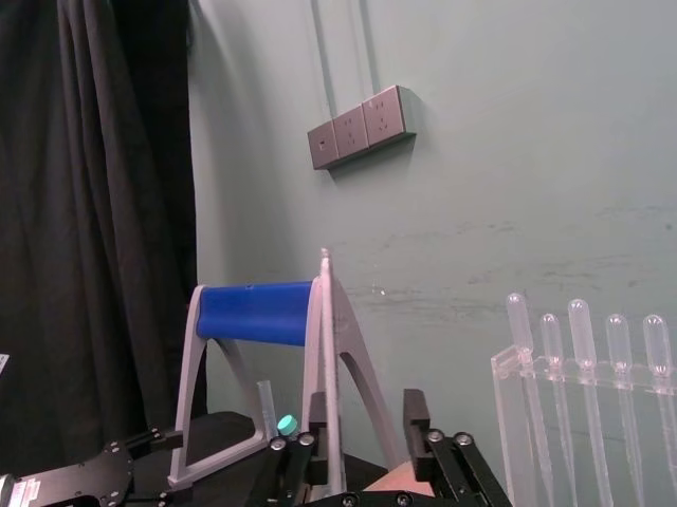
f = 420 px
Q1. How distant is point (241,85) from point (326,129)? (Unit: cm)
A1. 42.7 cm

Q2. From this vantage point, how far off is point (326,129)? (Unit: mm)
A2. 883 mm

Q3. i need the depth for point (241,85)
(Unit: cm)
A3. 115.8 cm

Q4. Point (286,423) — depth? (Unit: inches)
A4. 19.2 in

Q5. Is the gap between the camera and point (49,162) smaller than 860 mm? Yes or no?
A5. No

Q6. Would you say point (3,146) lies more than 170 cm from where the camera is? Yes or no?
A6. No

